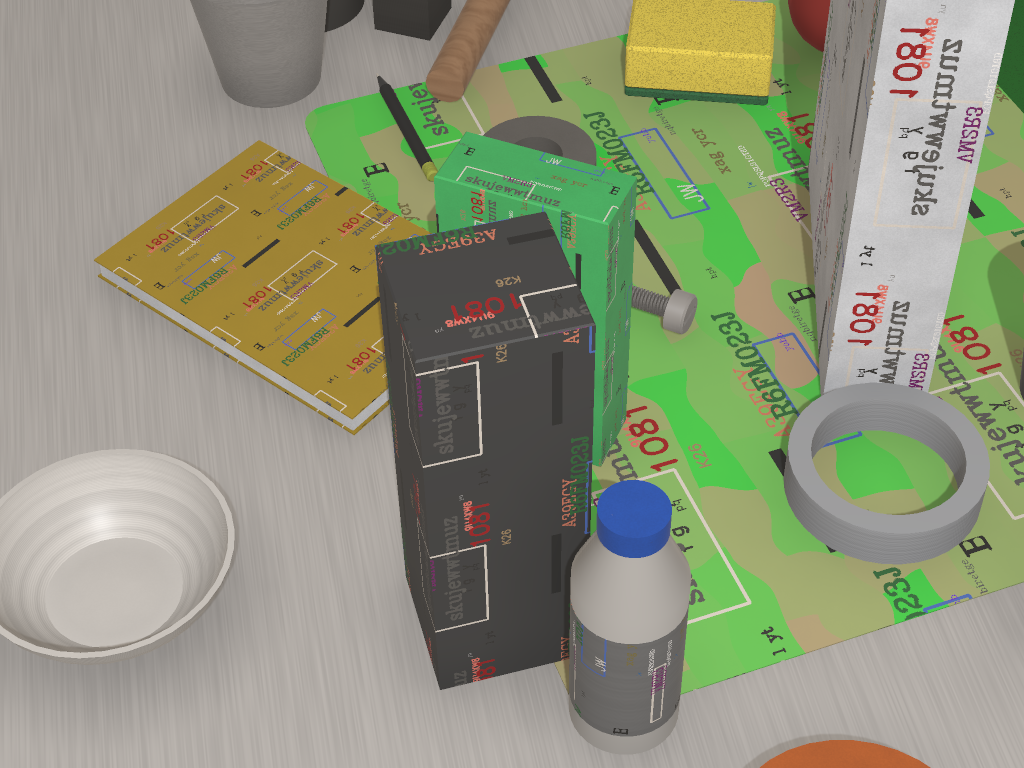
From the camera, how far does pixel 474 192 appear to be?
0.835 m

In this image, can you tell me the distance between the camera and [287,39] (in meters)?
1.099

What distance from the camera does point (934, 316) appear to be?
35.74 inches

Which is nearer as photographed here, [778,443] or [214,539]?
[214,539]

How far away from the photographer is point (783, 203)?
1.072 metres

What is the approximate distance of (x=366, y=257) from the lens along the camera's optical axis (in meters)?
1.026

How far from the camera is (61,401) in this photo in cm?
97.4

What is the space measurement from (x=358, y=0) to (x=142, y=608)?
1.613ft

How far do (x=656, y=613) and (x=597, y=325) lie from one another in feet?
0.551

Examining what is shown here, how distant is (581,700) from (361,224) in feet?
1.154

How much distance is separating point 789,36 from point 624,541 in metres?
0.556

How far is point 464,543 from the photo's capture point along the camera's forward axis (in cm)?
77.1

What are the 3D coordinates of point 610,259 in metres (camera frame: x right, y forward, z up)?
(0.045, 0.834, 0.057)

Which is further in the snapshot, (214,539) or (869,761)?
(214,539)

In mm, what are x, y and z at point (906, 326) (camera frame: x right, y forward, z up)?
(197, 914, 29)

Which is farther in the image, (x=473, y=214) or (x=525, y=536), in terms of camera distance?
(x=473, y=214)

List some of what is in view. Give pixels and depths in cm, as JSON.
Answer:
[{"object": "sponge", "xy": [700, 50], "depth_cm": 111.3}, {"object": "bowl", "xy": [110, 555], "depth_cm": 89.7}]

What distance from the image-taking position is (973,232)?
1.053 m
